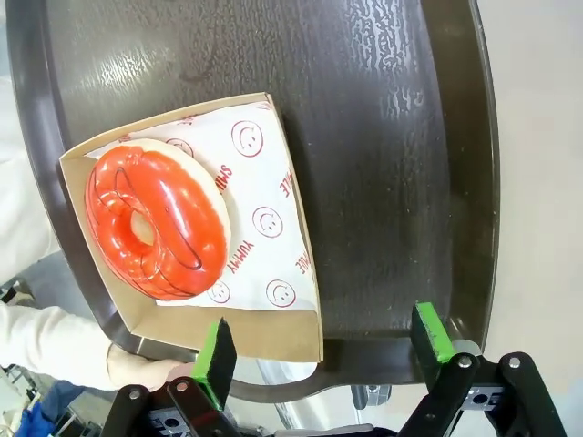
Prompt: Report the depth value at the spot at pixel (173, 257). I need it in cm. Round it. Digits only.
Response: 15

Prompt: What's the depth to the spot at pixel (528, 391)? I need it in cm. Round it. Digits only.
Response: 7

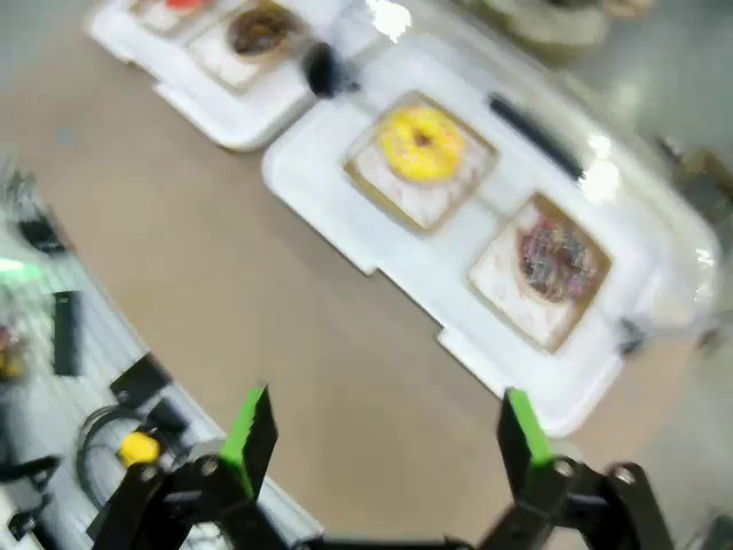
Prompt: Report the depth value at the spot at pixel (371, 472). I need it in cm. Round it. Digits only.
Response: 42

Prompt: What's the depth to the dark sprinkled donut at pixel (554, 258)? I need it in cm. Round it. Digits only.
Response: 43

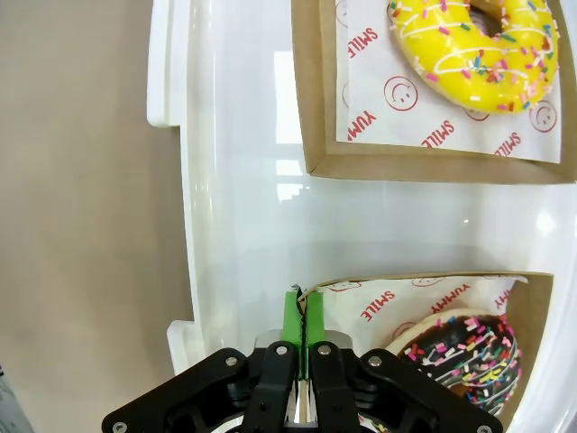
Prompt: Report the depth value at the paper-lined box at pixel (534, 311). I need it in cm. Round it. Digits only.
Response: 15

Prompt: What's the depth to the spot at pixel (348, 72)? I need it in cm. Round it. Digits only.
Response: 14

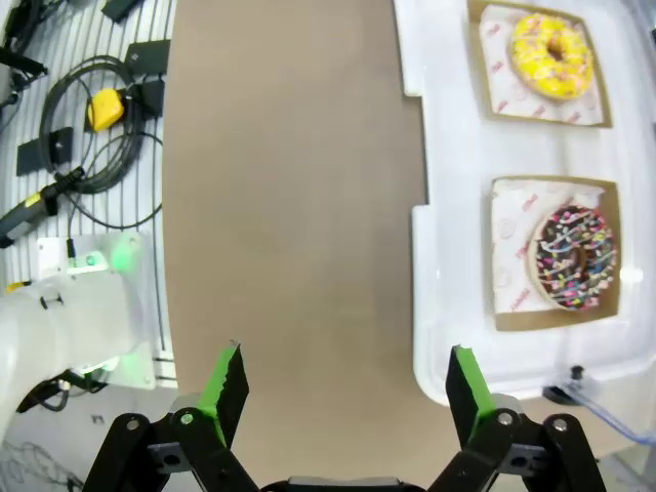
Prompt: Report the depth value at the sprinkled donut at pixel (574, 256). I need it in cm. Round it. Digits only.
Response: 28

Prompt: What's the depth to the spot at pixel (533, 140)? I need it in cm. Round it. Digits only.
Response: 31

